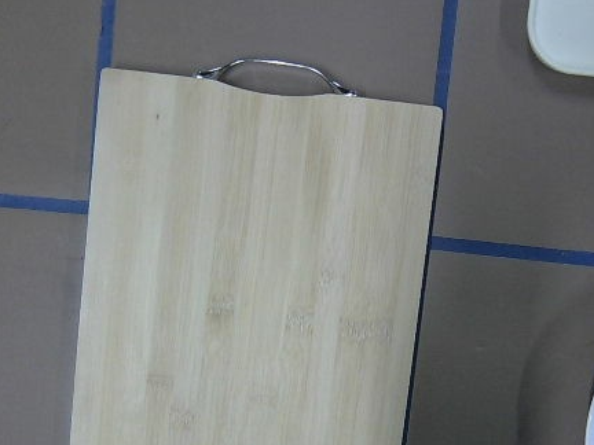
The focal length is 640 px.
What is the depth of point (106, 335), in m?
0.465
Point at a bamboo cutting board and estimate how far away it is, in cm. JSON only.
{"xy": [260, 220], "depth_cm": 45.4}
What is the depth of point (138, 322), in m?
0.463
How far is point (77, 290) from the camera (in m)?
0.473
